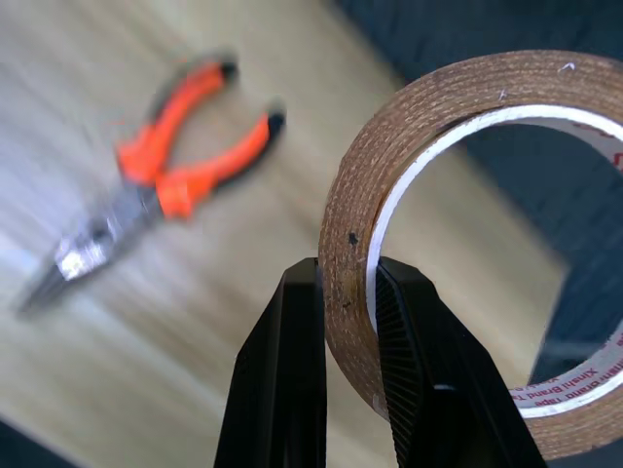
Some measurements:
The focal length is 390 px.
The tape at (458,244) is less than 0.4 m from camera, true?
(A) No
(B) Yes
(B) Yes
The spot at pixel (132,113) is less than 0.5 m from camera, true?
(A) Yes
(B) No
(A) Yes
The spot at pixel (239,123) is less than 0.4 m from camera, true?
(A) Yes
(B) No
(A) Yes
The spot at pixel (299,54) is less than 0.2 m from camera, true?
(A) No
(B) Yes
(A) No
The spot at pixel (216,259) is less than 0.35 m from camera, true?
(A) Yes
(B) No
(A) Yes
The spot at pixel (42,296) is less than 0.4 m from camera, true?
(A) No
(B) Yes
(B) Yes
